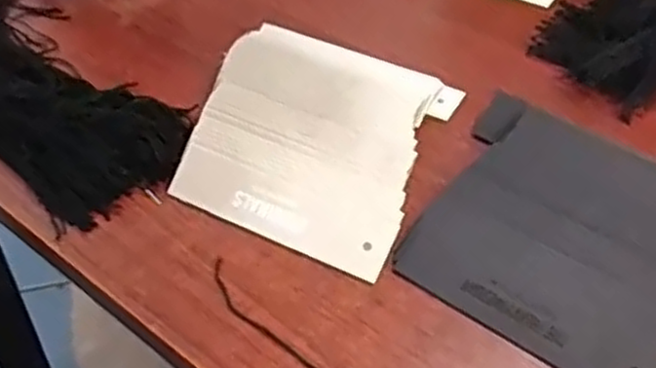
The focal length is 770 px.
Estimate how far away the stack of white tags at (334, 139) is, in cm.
44.0
